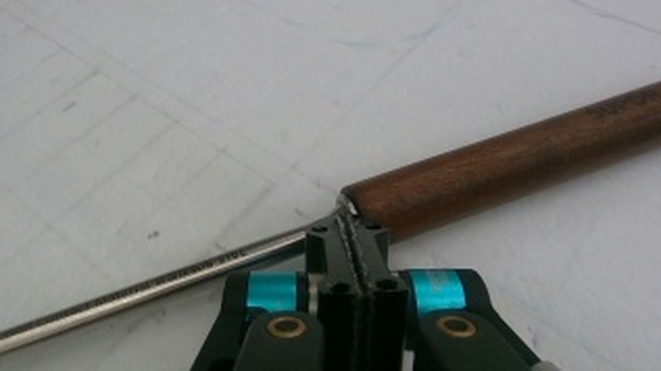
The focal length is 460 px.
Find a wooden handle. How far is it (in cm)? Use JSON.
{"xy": [434, 190], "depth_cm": 10.3}
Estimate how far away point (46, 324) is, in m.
0.107
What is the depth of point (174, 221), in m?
0.122
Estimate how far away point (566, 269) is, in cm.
11.2
